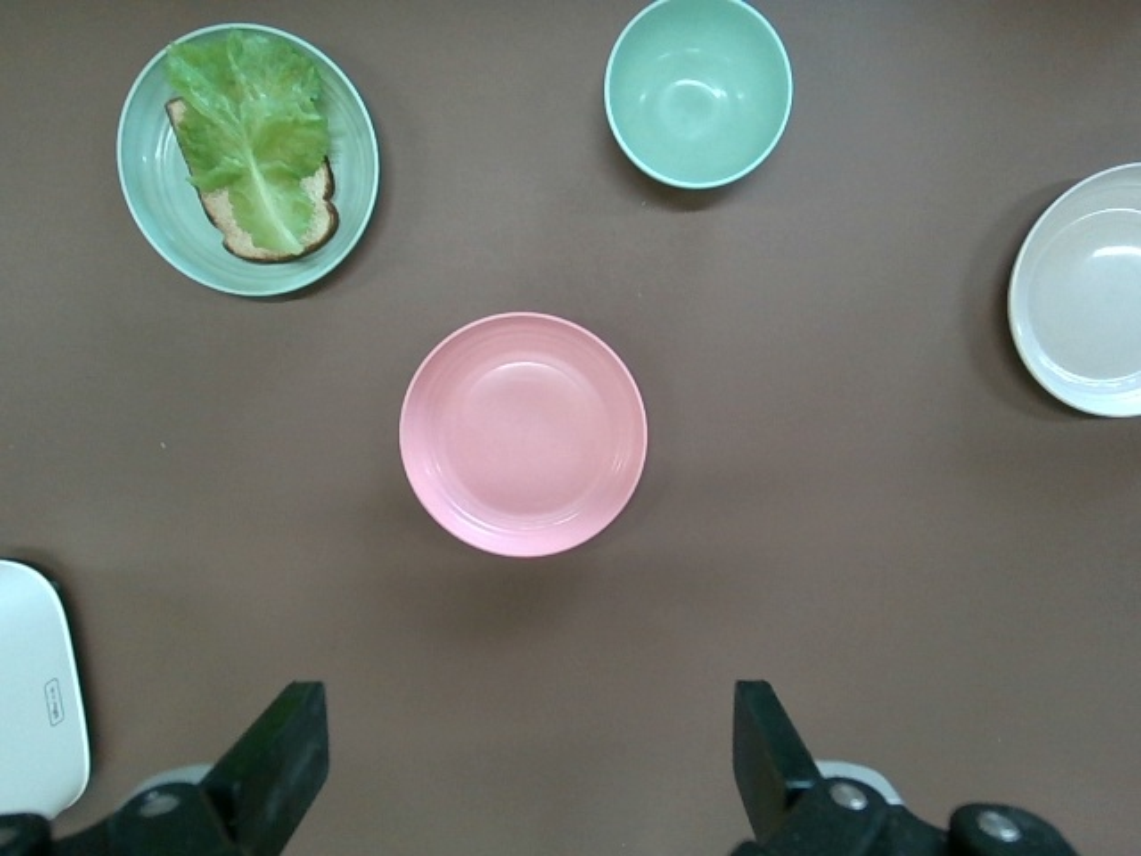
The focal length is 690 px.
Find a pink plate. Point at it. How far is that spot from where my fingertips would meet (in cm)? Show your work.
Where the fingertips would meet: pixel (532, 697), depth ≈ 16.4 cm
Pink plate: pixel (521, 434), depth ≈ 57.3 cm
Ahead = object depth - fingertip depth = 57.3 - 16.4 = 40.9 cm
Right of the fingertips ≈ -3.5 cm
Down from the fingertips ≈ -6.4 cm
Total distance = √(ahead² + right² + down²) = √(40.9² + (-3.5)² + (-6.4)²) = 41.5 cm
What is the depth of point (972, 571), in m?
0.59
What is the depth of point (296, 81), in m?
0.52
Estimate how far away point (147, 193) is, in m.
0.53
